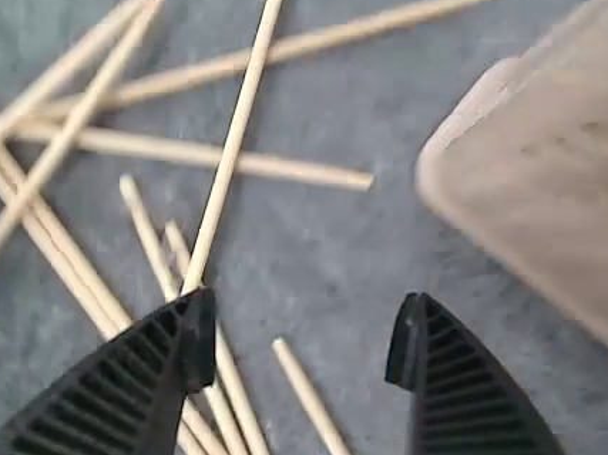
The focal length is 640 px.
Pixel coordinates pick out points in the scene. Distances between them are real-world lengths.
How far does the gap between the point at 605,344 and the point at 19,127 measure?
0.25 metres

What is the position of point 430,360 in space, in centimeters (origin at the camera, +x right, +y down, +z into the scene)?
(2.1, 2.2, 11.0)

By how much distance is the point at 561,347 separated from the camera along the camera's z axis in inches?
10.13

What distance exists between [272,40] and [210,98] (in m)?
0.04

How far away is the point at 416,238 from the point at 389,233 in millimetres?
11

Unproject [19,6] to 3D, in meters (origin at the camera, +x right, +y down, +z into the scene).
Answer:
(-0.123, -0.096, 0.270)

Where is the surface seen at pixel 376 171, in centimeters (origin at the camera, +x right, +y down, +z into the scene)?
(3.0, -2.3, 26.3)

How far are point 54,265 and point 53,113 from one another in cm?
6.5

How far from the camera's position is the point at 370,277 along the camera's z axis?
25.7 cm

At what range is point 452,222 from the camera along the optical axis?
0.26 metres

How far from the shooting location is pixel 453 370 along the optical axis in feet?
0.36

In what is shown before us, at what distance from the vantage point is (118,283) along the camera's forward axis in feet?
0.82

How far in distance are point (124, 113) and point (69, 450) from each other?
198 millimetres

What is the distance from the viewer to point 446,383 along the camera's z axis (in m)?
0.10

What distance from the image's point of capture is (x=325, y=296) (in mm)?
255

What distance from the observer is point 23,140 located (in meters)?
0.26

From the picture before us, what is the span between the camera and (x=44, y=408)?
94 millimetres

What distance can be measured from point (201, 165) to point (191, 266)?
0.04m
